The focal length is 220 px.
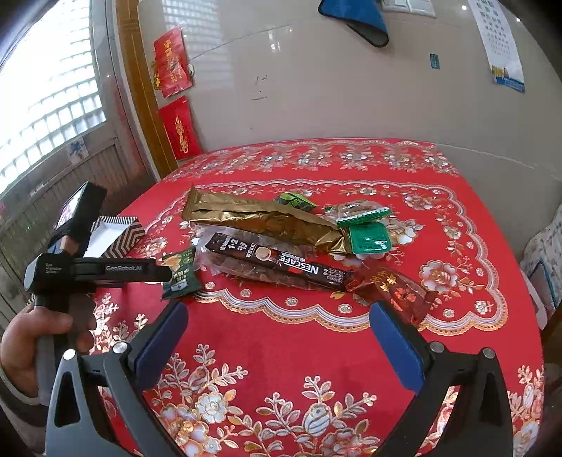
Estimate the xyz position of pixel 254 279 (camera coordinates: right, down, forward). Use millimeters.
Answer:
(-26, 45, 231)

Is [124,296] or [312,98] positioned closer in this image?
[124,296]

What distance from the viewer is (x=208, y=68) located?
550mm

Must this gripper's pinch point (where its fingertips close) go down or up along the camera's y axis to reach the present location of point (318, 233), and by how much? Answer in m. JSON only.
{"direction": "up", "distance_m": 0.040}

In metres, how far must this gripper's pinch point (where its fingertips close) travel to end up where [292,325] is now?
0.066

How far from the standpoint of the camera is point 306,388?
13.3 centimetres

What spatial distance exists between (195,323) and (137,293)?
0.116 meters

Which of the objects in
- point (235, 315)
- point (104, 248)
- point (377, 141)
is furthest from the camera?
point (377, 141)

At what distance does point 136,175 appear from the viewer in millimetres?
718

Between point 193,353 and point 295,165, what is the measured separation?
417 millimetres

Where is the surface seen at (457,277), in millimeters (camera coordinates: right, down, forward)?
(188, 43, 167)

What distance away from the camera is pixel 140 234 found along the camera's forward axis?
1.132ft

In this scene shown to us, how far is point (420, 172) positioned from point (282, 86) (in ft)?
1.543

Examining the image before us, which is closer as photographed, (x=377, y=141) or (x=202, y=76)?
(x=377, y=141)

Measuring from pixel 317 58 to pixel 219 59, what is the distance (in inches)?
12.99

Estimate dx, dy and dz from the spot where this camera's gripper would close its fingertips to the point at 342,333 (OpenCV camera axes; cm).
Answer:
(5.3, 4.4, 3.4)

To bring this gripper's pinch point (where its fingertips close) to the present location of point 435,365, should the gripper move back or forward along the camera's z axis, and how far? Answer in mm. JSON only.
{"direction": "back", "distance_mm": 77}

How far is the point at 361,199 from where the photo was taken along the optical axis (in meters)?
0.313

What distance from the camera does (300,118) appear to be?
0.599m

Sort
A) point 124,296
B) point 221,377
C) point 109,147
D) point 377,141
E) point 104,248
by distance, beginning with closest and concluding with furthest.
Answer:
point 221,377, point 124,296, point 104,248, point 377,141, point 109,147

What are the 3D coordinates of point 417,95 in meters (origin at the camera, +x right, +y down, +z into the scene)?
(0.397, -0.405, 0.423)

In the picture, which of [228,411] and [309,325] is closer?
[228,411]

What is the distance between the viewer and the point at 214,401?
0.132 m

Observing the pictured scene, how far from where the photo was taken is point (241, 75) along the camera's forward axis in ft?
1.798

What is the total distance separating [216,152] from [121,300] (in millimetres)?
621

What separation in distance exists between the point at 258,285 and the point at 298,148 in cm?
45.8

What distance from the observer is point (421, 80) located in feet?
1.269
